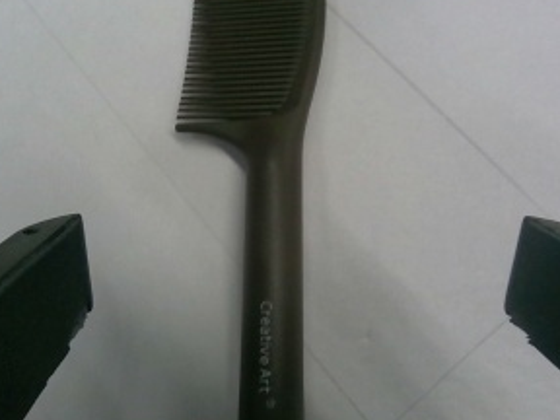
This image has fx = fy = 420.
Looking at this photo, what's the depth of the comb near <275, 170>? -> about 13.9 cm
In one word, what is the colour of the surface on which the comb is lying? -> White
Which lies at a shorter distance from the camera: the spot at pixel <263, 162> or the spot at pixel <74, 12>? -> the spot at pixel <263, 162>
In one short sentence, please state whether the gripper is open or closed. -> The gripper is open.
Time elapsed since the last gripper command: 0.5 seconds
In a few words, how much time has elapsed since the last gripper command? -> 0.5 seconds
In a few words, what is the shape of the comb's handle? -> Long, straight and narrow
What's the camera's distance to the spot at pixel <172, 168>? -> about 15.3 cm
